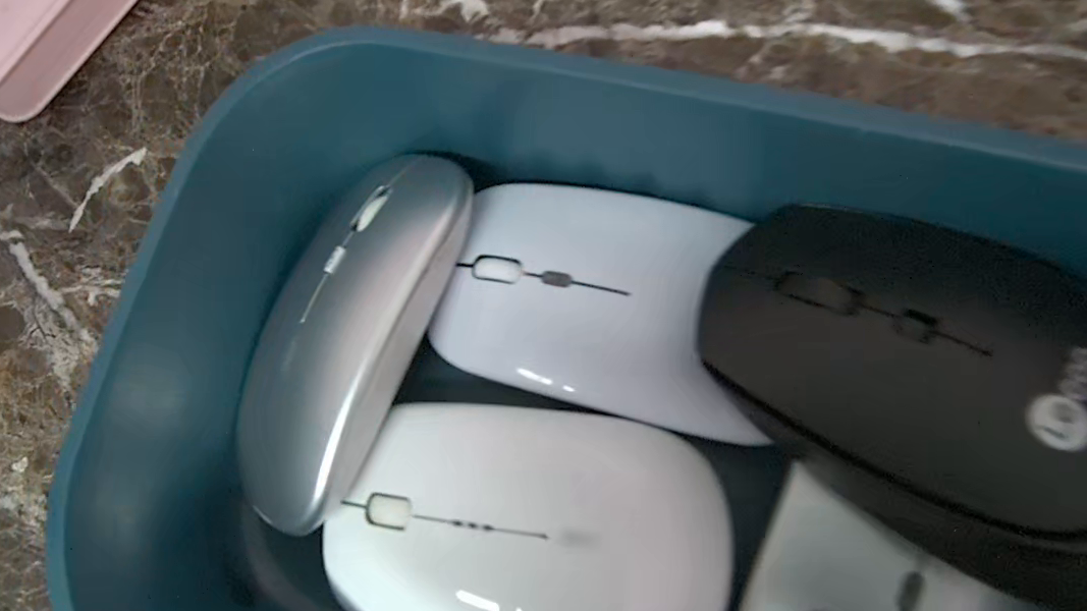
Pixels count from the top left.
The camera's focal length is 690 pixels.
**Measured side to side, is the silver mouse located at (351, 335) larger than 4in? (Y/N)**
N.

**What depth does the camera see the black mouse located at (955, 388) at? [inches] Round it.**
5in.

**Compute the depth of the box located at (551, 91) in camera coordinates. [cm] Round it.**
17cm from the camera.

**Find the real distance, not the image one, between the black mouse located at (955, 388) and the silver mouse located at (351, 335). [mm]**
roughly 139mm

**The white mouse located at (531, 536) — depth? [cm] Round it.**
Roughly 17cm.

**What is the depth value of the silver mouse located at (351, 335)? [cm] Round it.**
Depth: 19cm.

